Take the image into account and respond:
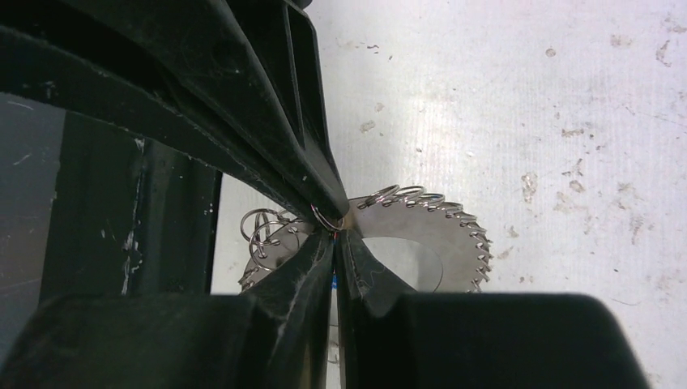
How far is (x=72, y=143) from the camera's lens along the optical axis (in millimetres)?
281

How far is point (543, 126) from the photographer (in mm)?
252

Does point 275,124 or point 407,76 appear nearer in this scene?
point 275,124

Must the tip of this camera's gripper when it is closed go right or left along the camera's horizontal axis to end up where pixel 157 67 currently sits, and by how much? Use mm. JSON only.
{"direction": "left", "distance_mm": 44}

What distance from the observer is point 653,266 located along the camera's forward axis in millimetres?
236

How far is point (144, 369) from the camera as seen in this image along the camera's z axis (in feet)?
0.098

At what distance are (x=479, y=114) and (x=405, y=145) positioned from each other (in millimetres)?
58

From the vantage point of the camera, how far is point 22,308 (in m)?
0.272

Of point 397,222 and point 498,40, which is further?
point 498,40

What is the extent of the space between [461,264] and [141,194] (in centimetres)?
23.9

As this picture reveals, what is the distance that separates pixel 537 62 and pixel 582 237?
130 millimetres

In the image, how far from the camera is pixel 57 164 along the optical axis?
0.281 metres

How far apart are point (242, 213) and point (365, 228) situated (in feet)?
0.446

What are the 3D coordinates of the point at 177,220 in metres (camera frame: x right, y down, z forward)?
(-0.125, 0.020, 0.269)

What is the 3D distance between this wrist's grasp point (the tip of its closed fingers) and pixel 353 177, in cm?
11.6

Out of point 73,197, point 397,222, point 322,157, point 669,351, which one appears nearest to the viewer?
point 322,157

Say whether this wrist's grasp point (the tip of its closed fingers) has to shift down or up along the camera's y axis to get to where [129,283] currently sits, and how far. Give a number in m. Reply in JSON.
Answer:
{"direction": "down", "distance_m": 0.050}

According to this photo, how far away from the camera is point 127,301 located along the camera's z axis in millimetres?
34

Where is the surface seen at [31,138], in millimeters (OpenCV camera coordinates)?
(-254, -45, 285)

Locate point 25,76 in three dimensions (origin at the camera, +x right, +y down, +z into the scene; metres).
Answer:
(-0.066, -0.024, 0.072)

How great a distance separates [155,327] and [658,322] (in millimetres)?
314

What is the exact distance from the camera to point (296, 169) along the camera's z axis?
0.378 ft

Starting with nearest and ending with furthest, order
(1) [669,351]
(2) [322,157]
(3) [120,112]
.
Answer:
(3) [120,112] → (2) [322,157] → (1) [669,351]

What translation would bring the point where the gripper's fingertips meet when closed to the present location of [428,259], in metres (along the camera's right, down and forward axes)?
(0.065, 0.028, 0.100)

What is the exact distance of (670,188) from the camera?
240 mm

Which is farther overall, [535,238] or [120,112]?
[535,238]
